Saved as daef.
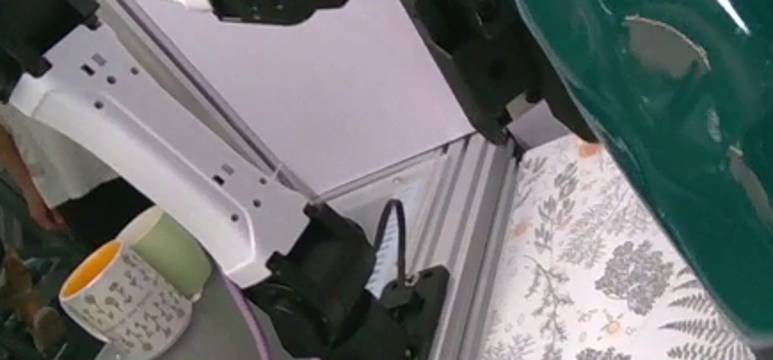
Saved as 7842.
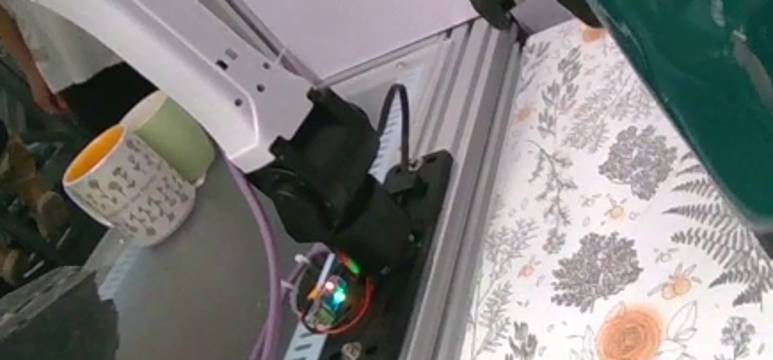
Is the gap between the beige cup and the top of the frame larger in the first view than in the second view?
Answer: Yes.
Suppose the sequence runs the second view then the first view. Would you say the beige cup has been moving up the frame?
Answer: No.
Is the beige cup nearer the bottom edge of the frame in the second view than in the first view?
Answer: No.
